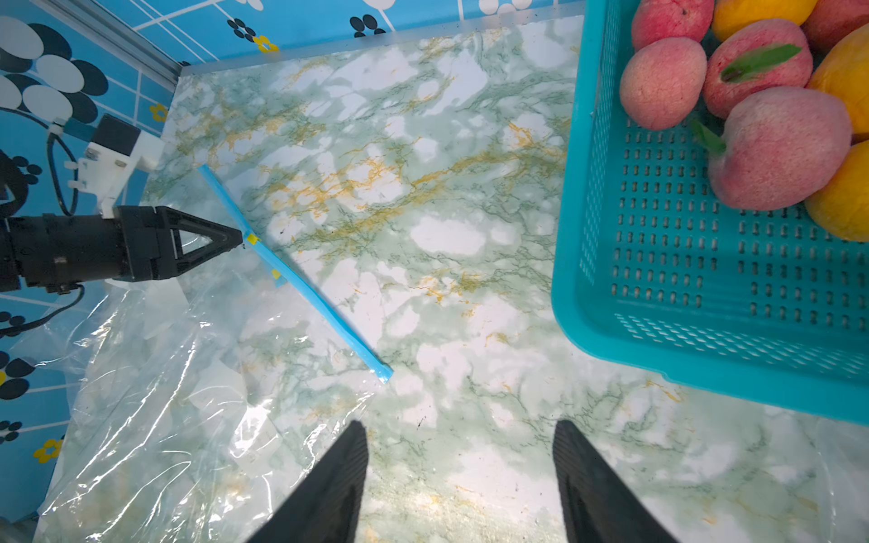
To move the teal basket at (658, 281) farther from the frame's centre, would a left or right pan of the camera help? left
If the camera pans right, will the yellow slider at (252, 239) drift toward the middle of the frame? no
